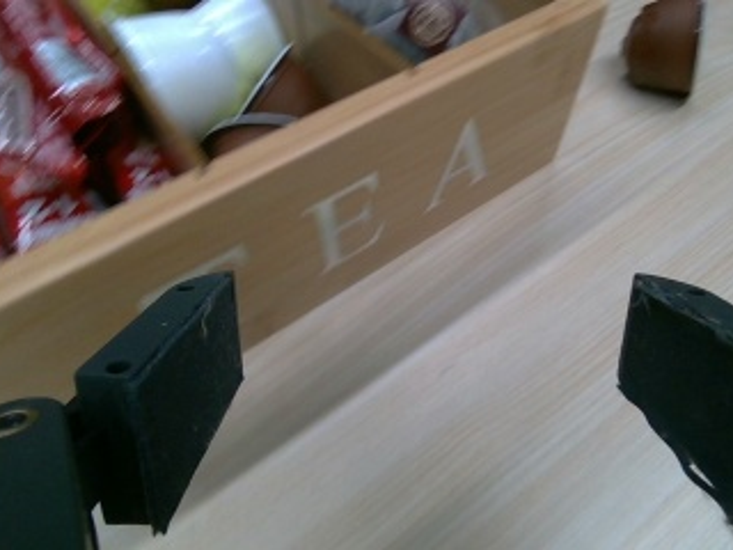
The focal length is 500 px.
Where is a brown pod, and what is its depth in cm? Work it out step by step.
Pixel: (660, 40)
Edges: (626, 40), (697, 48)
Span in pixels = √((697 - 626)² + (48 - 40)²) = 71 px
Real span ≈ 3.2 cm
Depth = focal length · real span / span in pixels = 500 · 3.2 / 71 = 22.5 cm
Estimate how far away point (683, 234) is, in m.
0.210
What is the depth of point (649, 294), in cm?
8.7
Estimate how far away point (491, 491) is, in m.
0.155
